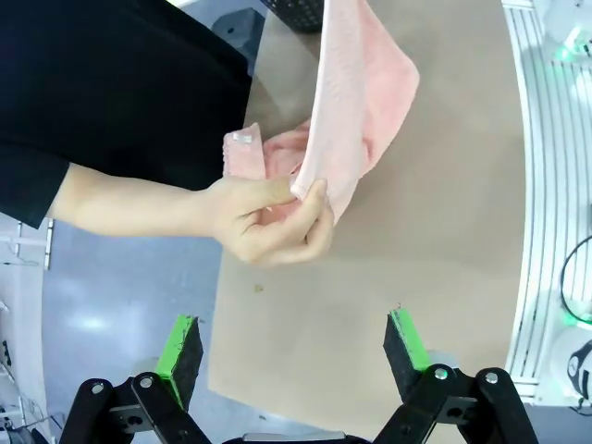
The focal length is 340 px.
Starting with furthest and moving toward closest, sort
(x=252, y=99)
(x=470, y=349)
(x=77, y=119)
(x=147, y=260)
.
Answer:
(x=147, y=260)
(x=252, y=99)
(x=470, y=349)
(x=77, y=119)

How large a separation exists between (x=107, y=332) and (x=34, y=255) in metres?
1.356

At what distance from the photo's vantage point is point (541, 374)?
21.54 inches

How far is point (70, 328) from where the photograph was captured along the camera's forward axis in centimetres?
231.3

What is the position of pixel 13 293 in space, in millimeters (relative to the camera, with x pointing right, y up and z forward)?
(-2998, -703, 2619)

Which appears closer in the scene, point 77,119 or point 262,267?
point 77,119

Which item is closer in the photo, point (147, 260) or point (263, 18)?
point (263, 18)

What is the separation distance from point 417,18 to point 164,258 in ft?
6.050

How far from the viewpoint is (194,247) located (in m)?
1.869

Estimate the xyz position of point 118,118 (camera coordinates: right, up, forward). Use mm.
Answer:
(-292, 180, 484)

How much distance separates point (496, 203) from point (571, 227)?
0.263 m

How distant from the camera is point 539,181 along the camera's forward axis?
0.606m

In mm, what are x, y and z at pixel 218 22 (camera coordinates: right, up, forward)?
(-393, 1053, 1474)

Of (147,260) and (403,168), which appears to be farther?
(147,260)

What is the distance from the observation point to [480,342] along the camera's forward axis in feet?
1.644

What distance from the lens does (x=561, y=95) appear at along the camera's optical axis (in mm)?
591

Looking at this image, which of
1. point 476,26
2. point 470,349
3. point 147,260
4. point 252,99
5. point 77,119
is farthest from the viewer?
point 147,260

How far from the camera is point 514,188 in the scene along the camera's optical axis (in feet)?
1.669

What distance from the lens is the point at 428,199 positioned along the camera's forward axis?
1.874 ft

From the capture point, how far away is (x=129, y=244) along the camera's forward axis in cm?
210.0

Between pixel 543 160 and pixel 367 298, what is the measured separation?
515 mm

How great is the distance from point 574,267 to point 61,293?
129.60 inches

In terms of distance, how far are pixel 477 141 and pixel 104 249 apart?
2.446 m
